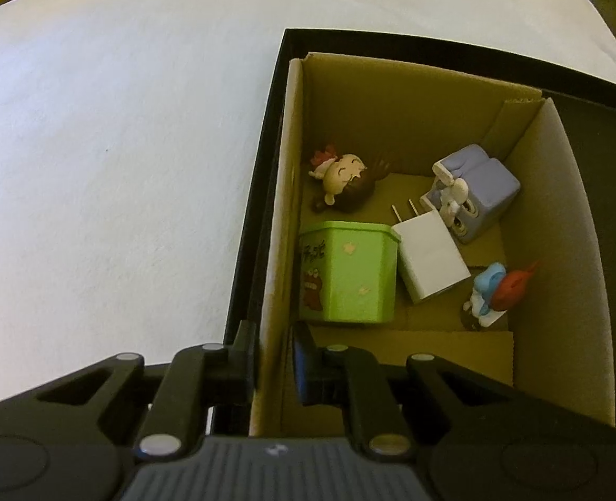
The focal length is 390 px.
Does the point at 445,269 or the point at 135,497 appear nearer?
the point at 135,497

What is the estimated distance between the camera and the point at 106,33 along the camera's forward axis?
1.166 ft

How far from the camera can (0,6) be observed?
0.418 m

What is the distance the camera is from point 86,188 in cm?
27.6

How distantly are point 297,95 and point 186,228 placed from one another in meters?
0.131

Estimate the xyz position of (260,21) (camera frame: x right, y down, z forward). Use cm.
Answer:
(-4.4, -23.3, 35.1)

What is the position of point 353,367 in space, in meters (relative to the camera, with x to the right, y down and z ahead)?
(0.011, 0.028, 0.092)

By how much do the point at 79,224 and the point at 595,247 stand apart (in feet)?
1.088

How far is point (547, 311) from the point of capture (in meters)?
0.184

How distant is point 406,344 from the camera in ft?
0.697

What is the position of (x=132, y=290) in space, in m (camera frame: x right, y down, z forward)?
(-0.117, 0.027, 0.245)

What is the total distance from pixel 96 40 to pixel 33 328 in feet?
1.056

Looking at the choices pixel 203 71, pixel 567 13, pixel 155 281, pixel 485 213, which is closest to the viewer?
pixel 485 213

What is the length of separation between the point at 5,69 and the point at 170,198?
345 millimetres

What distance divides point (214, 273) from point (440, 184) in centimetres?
15.4

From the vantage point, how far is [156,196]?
0.272 meters

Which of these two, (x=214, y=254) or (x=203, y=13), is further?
(x=203, y=13)

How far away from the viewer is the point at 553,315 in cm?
17.9

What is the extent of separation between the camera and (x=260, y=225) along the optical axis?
25.4 centimetres

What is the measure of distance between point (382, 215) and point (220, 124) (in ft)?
0.485

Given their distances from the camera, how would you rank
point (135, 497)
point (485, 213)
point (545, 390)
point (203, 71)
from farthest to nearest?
point (203, 71)
point (485, 213)
point (545, 390)
point (135, 497)

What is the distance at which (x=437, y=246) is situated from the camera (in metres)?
0.221

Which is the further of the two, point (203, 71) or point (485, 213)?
point (203, 71)
